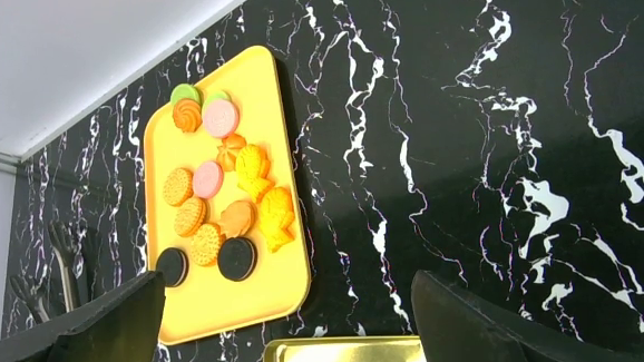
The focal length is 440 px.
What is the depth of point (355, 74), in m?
0.42
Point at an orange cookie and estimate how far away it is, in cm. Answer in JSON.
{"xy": [192, 214], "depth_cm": 49.3}
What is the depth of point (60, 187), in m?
0.73
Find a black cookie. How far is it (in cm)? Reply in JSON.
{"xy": [238, 253], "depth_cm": 44.6}
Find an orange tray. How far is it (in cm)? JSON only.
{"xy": [210, 304], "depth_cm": 47.0}
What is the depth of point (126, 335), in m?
0.12
